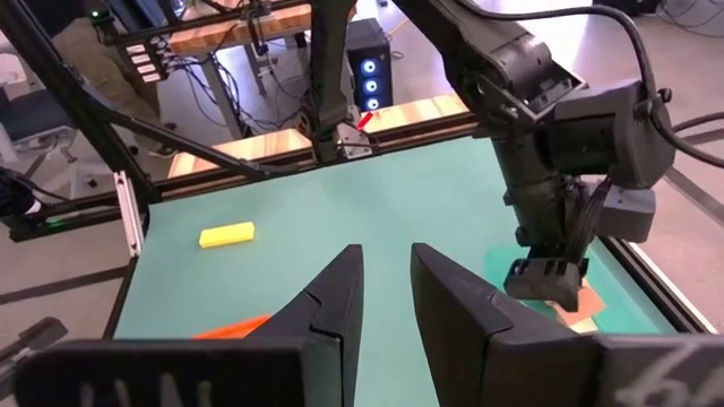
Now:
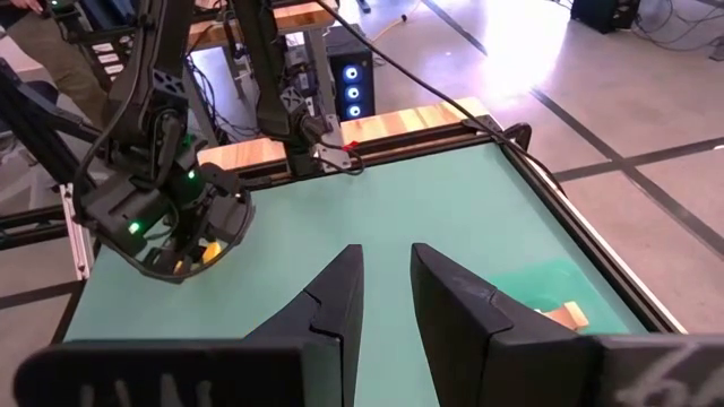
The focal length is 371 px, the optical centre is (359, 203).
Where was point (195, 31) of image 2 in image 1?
[220, 30]
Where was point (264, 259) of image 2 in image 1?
[294, 237]
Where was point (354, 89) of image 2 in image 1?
[372, 82]
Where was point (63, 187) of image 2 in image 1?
[116, 174]
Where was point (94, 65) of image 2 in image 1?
[128, 65]
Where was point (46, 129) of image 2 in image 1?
[104, 122]
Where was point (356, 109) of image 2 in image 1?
[374, 101]
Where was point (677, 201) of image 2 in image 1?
[701, 188]
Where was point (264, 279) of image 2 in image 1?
[295, 254]
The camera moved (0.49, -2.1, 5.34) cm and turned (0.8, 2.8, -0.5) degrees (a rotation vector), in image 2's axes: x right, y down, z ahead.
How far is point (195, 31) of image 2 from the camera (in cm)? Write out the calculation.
Same point in image 1: (220, 30)
Lens distortion: small
With the camera's turn undone = (220, 30) rotated by (-0.8, -2.8, 0.5) degrees = (201, 32)
Shift in x = 201 − 195 = 6 px, too small to triangulate
Estimated depth ≈ 154.6 cm
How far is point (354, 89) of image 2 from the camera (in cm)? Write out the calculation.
Same point in image 1: (372, 82)
Lens distortion: small
With the camera's turn undone = (372, 82) rotated by (-0.8, -2.8, 0.5) degrees = (355, 88)
Shift in x = 355 − 354 = 1 px, too small to triangulate
Estimated depth ≈ 227.0 cm
